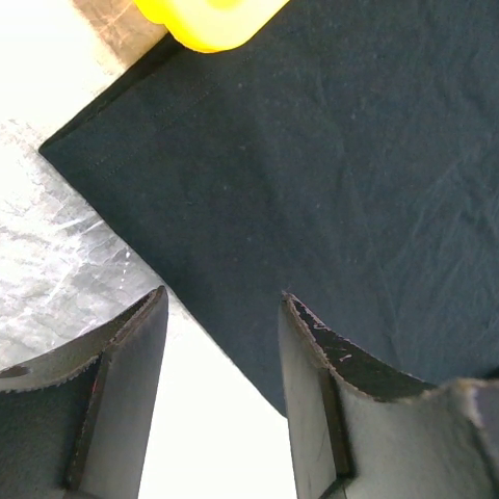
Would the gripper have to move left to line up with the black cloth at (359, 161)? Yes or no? No.
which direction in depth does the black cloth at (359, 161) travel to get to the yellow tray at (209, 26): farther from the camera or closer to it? Closer.
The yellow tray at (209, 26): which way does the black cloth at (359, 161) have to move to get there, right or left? Left.
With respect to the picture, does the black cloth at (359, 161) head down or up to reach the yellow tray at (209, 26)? Up.
